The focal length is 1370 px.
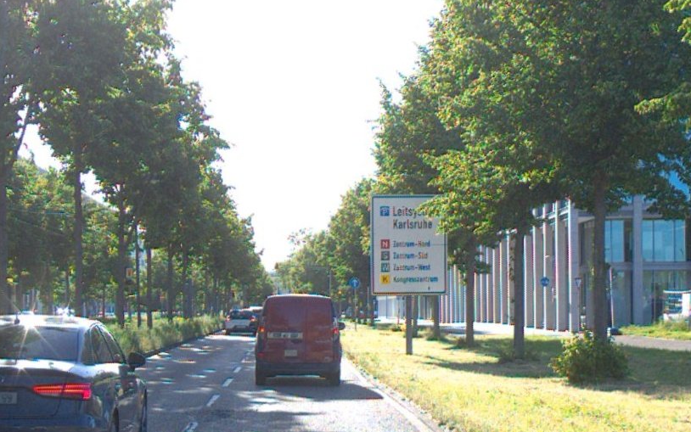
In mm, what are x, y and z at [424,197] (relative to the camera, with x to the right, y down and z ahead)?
(2457, -543, 43205)

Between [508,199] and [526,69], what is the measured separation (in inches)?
316

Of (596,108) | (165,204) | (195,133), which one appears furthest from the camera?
(165,204)

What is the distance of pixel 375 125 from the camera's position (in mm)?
48255

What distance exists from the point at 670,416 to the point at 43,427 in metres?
11.2

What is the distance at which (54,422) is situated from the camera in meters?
9.99

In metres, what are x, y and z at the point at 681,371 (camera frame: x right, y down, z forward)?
(7.23, 3.20, 29.59)

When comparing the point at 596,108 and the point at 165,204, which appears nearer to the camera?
the point at 596,108

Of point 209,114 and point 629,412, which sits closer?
point 629,412

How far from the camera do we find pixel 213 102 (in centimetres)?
4796

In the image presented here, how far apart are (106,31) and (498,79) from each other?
320 inches

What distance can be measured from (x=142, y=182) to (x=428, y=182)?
34.1 ft

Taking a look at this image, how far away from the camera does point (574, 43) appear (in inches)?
1077

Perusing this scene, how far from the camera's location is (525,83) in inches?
1152

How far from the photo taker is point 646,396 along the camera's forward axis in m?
23.0

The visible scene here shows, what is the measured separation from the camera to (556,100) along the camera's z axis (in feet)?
89.0

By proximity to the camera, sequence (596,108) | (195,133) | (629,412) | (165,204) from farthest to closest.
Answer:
1. (165,204)
2. (195,133)
3. (596,108)
4. (629,412)

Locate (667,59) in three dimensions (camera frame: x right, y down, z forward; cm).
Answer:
(604, -279, 2616)

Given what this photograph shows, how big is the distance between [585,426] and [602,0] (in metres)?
12.7

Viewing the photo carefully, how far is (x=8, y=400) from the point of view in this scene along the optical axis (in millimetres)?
10027

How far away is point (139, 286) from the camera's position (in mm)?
52623

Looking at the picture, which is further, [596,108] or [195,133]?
[195,133]

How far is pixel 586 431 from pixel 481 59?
45.1 ft
